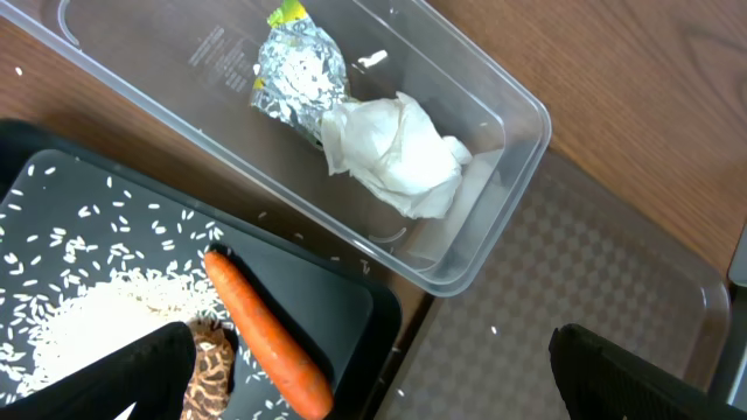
**What is the lateral distance, with direction, from the gripper tips to the black tray at (339, 310)?
1. left 2.8 cm
2. right 2.8 cm**
1

**Tell me whether the jaws would still fall short of the carrot at (297, 377) once pushed 6.6 cm along their axis.
1. No
2. Yes**
2

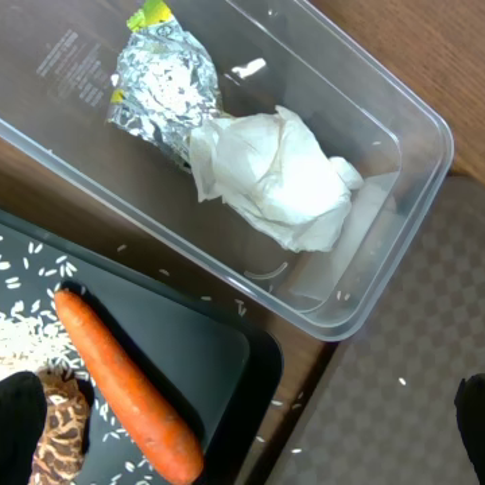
**What is the lateral distance, with direction, from the gripper tips to the black tray at (181, 337)?
1. right 4.7 cm
2. left 4.7 cm**
2

**Tell me whether the jaws would still fall short of the black tray at (181, 337) once pushed 10 cm along their axis.
1. No
2. Yes**
2

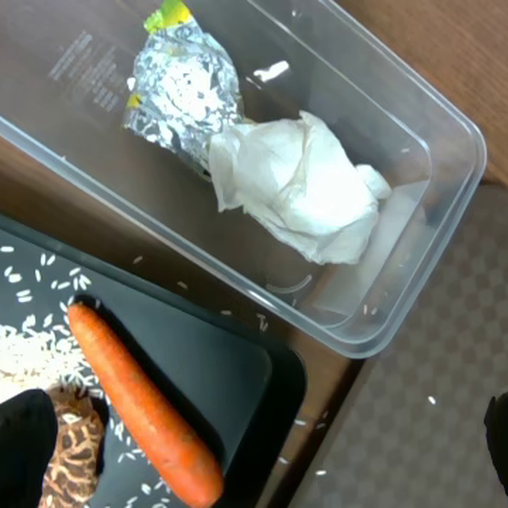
**What is the lateral distance, with direction, from the gripper tips to the carrot at (182, 459)?
1. left 5.1 cm
2. right 5.1 cm**
1

**Tell me whether the jaws would still fall short of the carrot at (182, 459) once pushed 6.6 cm along their axis.
1. No
2. Yes**
2

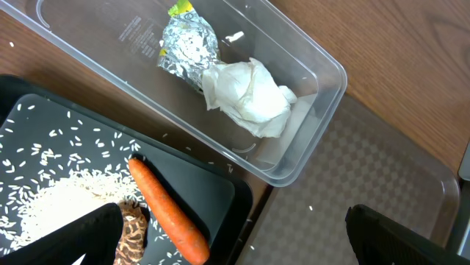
**What is the lateral distance, with direction, from the gripper tips to the black tray at (213, 195)?
1. left 2.8 cm
2. right 2.8 cm**
1

**Tell me whether the jaws would still fall short of the black tray at (213, 195) once pushed 30 cm along their axis.
1. Yes
2. No**
2

